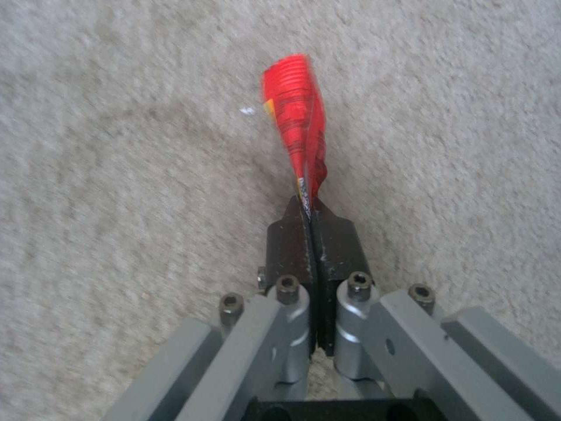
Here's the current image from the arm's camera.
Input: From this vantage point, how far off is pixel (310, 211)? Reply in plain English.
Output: 13.0 centimeters from the camera.
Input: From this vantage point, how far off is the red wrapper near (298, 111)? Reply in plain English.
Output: 13.1 centimeters from the camera.
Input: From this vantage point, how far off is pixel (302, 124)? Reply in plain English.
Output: 13.2 centimeters from the camera.
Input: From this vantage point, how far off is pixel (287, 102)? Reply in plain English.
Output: 13.2 centimeters from the camera.
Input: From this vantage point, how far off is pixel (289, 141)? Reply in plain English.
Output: 13.2 centimeters from the camera.
